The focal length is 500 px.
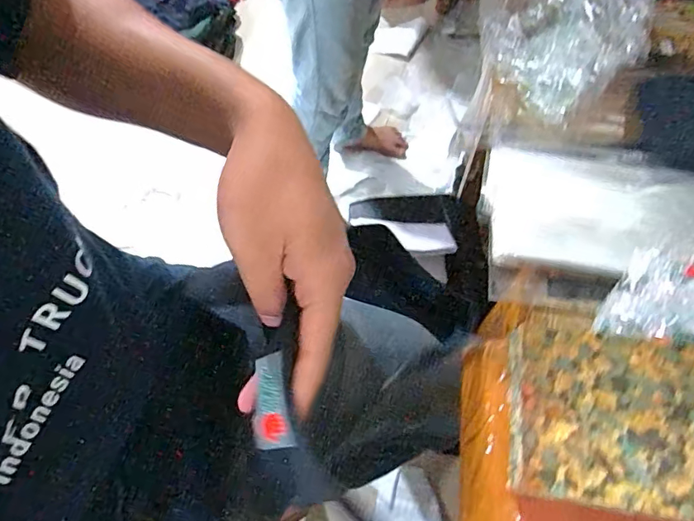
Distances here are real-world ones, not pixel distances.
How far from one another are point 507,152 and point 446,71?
1077 millimetres

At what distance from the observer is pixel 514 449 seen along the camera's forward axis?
328 mm

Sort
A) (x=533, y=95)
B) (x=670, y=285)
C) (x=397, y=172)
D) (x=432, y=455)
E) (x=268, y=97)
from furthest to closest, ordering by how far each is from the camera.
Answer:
1. (x=397, y=172)
2. (x=432, y=455)
3. (x=533, y=95)
4. (x=670, y=285)
5. (x=268, y=97)

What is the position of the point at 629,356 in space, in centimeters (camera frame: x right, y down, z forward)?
(18.9, 6.4, 33.9)

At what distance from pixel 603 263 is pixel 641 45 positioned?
0.272 meters

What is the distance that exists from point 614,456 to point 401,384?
225 millimetres

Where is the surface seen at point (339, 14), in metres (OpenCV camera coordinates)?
(-0.014, -0.426, 0.860)

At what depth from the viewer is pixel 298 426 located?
0.287m

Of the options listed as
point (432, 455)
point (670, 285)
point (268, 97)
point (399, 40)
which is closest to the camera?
point (268, 97)

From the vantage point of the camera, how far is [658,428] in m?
0.321

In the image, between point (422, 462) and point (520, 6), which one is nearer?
point (520, 6)

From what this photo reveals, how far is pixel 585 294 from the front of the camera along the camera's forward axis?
1.715 ft

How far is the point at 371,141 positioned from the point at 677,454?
1.247 meters

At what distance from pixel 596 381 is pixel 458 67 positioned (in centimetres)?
138.6

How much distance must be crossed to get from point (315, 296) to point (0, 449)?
0.174 metres

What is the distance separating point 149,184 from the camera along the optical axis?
1478mm

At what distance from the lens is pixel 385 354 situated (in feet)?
1.679

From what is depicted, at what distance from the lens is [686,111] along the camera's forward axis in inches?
23.11

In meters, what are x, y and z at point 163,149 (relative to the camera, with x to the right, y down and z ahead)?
(-0.538, -0.326, 1.445)

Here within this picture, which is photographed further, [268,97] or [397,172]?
[397,172]

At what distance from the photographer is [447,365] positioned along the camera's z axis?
0.510 meters

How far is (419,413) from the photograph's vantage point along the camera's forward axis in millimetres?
508

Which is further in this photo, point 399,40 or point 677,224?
point 399,40
